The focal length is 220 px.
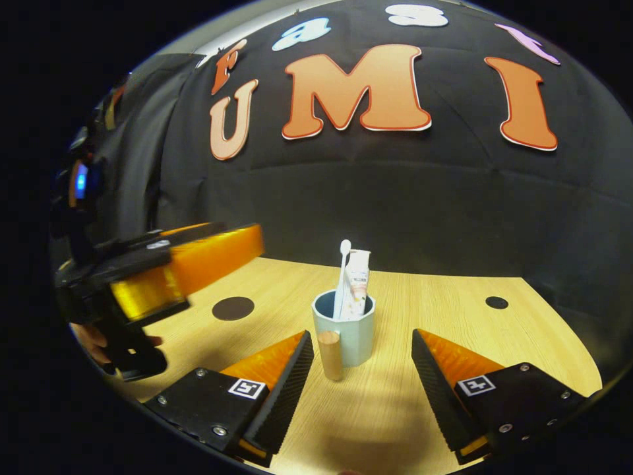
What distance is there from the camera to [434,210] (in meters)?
0.39

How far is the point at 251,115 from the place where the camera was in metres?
0.49

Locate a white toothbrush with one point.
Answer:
[343,264]

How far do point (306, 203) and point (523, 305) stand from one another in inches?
21.81

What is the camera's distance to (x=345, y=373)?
19.9cm

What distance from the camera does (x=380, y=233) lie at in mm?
463

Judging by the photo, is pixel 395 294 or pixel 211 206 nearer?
pixel 395 294

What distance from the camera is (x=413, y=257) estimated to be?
44.9cm

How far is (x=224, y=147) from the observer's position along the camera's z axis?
58.2cm

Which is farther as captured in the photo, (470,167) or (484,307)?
(470,167)

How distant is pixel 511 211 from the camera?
0.30 metres

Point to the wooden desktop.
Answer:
(395, 409)

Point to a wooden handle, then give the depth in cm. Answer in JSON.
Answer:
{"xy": [330, 355], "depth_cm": 16.3}

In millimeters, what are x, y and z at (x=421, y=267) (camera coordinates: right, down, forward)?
(248, 82, 450)

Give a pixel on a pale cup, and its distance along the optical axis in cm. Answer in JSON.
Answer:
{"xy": [351, 340], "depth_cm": 19.8}

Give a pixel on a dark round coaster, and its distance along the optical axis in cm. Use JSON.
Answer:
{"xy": [233, 308], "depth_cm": 36.3}

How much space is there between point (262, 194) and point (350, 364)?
0.51 metres

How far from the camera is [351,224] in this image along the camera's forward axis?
48.6cm

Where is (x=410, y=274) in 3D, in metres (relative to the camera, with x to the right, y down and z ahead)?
(0.217, 0.098, 0.449)

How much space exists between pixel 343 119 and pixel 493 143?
12.82 inches

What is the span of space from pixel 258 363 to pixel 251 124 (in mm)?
618

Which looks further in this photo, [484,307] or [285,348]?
[484,307]
